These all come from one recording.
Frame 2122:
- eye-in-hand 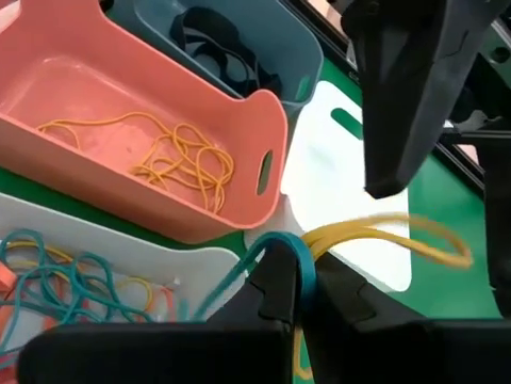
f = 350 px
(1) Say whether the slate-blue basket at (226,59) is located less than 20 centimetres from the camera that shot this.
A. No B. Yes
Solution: A
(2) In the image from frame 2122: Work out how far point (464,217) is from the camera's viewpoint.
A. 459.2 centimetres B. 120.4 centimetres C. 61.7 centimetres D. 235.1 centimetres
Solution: C
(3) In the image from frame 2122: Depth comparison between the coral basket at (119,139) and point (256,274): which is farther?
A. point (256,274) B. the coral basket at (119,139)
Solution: B
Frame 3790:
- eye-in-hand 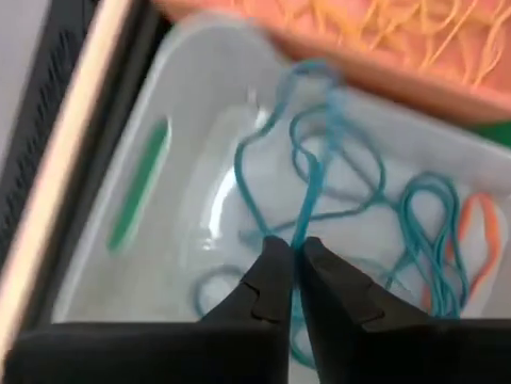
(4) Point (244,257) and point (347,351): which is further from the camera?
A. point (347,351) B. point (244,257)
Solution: B
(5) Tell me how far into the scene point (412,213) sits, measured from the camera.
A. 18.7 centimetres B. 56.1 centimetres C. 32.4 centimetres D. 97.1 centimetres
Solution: A
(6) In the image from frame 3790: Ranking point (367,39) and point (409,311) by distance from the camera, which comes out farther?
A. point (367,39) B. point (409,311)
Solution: A
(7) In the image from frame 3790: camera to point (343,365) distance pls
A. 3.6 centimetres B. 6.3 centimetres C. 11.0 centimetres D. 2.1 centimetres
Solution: B
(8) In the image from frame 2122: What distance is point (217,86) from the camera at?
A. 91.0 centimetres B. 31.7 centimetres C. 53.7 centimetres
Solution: B
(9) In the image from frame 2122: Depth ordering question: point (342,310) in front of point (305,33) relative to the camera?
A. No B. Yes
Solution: B
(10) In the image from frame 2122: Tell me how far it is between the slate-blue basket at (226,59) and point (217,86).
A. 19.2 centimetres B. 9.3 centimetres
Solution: B
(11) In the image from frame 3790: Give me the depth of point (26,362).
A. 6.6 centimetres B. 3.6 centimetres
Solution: B
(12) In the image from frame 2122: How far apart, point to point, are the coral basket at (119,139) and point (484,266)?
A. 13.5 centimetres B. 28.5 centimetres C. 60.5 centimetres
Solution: C
